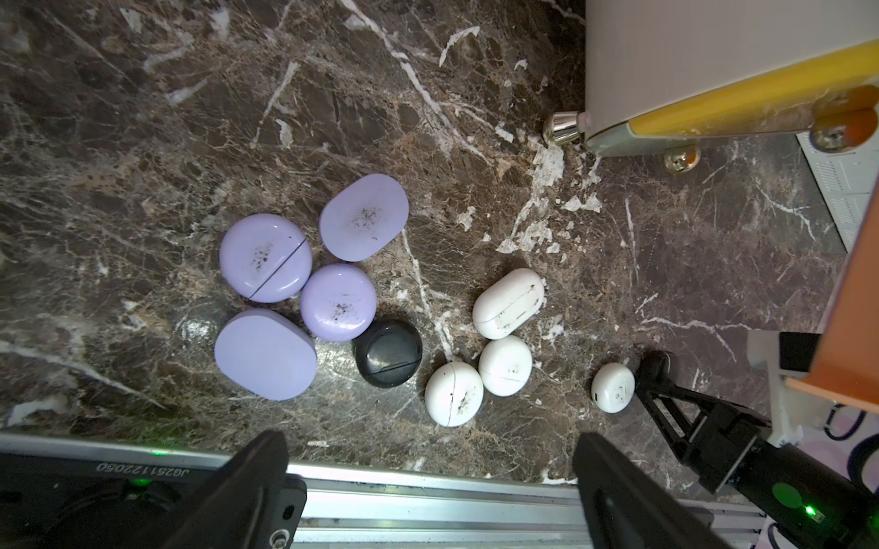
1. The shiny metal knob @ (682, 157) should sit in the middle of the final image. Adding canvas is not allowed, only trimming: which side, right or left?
Left.
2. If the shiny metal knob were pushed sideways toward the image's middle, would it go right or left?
Left.
